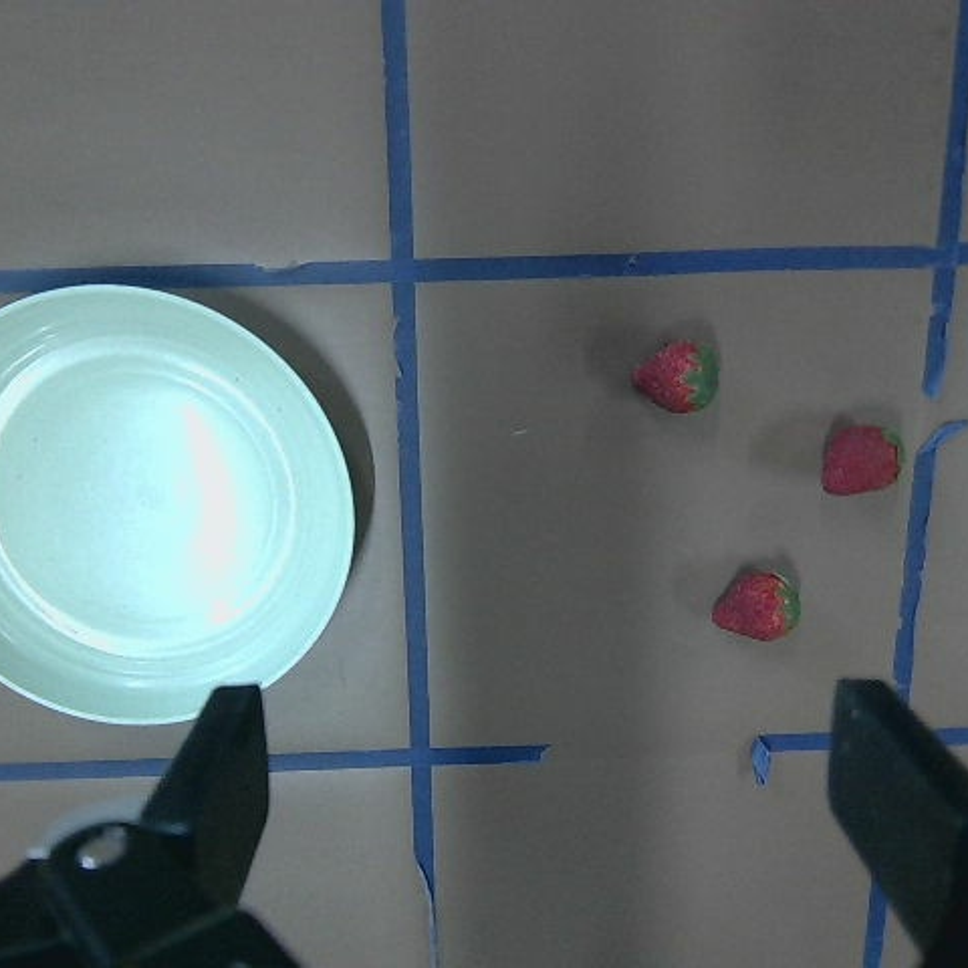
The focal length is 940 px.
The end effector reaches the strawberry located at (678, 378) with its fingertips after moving 0.069 m right, 0.030 m up and 0.261 m forward.
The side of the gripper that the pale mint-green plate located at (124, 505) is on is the left.
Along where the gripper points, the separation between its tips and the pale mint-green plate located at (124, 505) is 0.269 m.
